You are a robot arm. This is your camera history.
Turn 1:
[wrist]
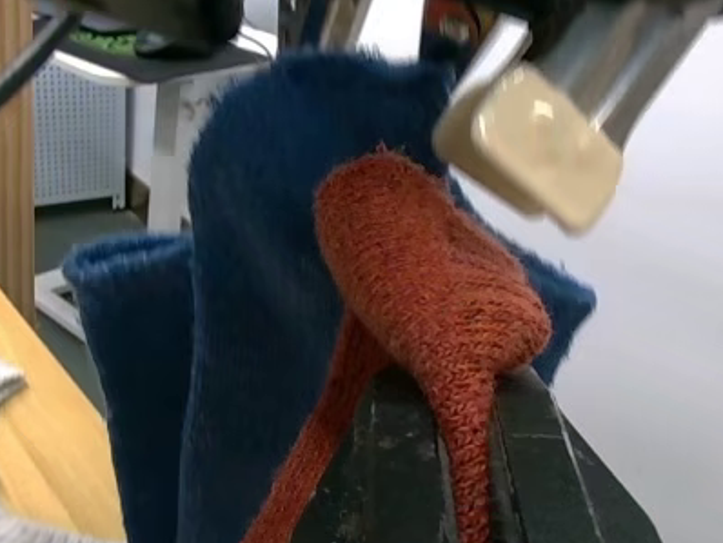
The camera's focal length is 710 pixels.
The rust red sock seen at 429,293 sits 0.084 m from the camera.
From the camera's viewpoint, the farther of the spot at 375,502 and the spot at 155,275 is the spot at 155,275.
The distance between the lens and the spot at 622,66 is 0.099 m.
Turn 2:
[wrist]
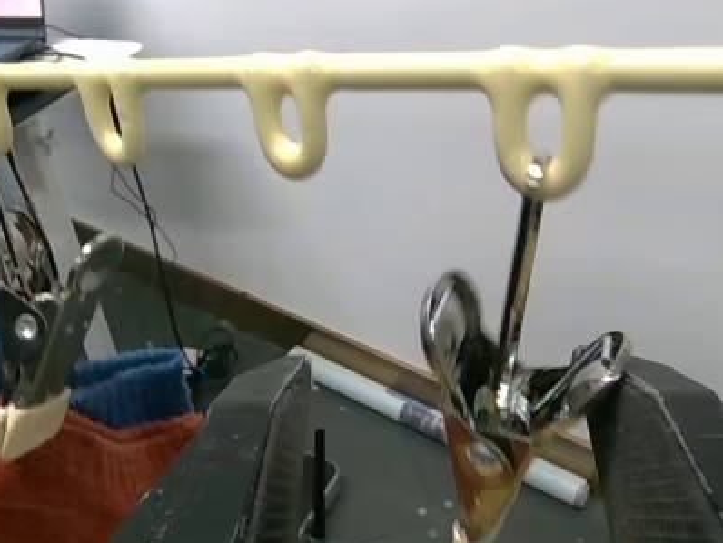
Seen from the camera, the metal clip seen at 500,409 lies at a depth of 0.101 m.
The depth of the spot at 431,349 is 0.100 m.
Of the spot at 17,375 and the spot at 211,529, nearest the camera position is the spot at 211,529.
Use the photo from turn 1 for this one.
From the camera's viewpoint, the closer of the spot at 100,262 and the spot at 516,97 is the spot at 516,97.
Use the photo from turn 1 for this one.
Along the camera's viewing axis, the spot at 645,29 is 0.098 m out.
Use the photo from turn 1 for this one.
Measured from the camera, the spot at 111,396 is 0.170 m away.
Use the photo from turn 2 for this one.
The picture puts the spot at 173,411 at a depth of 0.221 m.
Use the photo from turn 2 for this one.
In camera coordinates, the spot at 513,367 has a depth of 0.104 m.
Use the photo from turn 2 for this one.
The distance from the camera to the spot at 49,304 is 0.166 m.
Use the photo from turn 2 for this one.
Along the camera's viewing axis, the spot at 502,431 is 0.102 m out.
